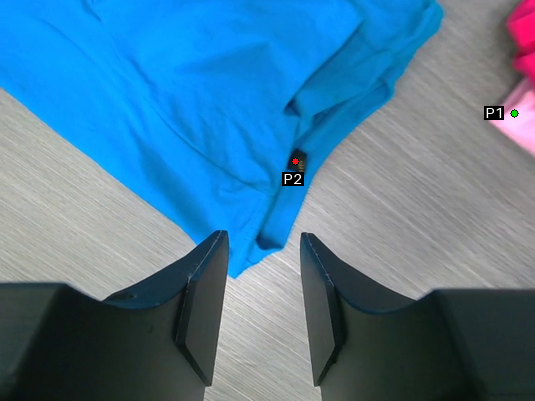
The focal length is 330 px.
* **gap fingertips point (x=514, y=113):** 20.7 centimetres
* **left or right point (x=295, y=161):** Right
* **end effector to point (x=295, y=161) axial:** 10.1 centimetres
